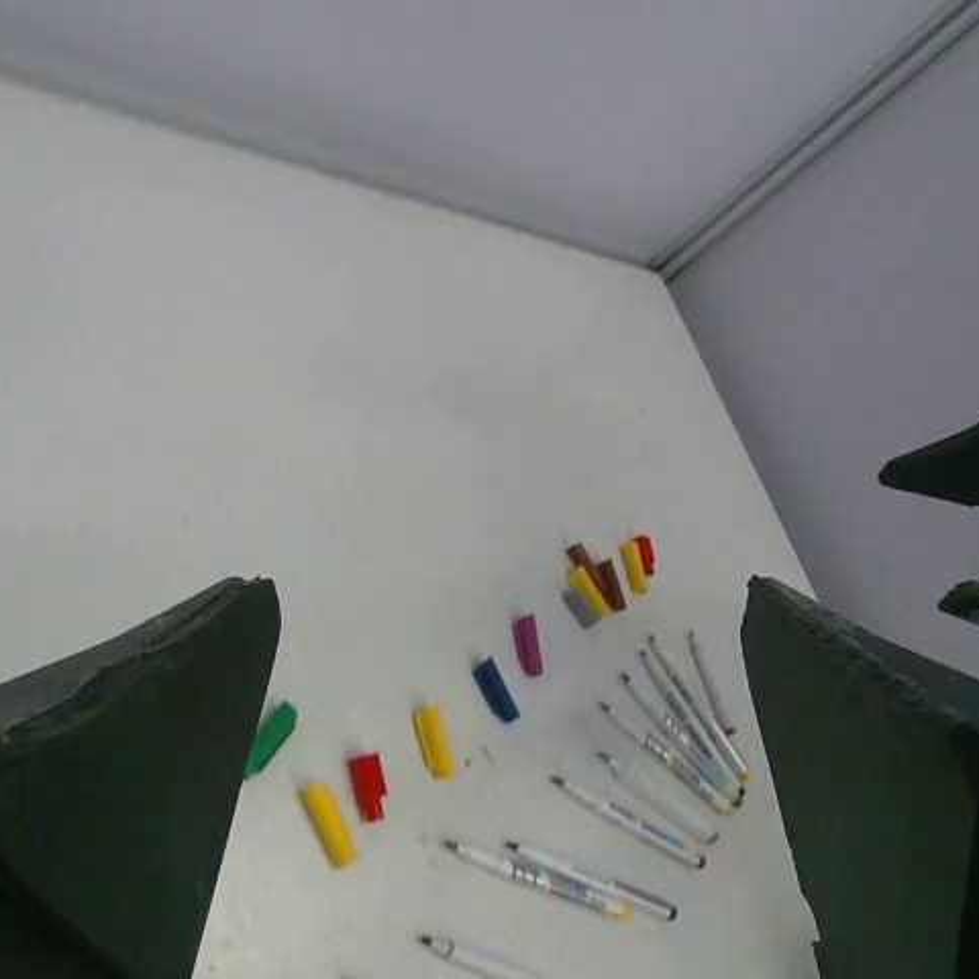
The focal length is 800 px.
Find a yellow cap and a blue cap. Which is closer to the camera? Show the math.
Yellow cap: pixel (321, 804), depth ≈ 39.3 cm
Blue cap: pixel (496, 694), depth ≈ 49.6 cm
Compare the depths: 39.3 < 49.6
Closer to the camera: yellow cap
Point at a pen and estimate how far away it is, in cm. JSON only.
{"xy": [663, 841], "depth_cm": 52.8}
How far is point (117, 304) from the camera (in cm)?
46.5
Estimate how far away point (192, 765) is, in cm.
11.1
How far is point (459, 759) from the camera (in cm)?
46.5
